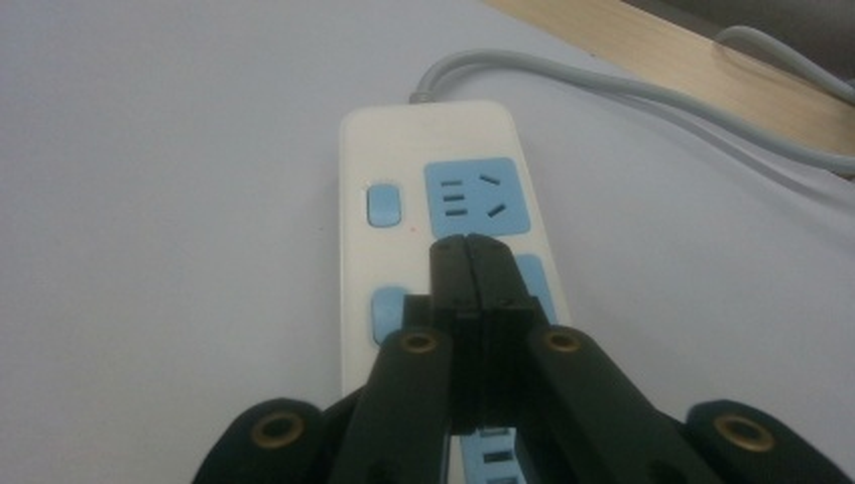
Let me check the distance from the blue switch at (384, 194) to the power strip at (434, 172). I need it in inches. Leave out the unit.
0.8
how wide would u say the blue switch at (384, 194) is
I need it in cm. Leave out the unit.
1.1
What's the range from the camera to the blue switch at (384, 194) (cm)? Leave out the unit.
15.9
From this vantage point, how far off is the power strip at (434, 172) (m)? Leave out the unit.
0.164
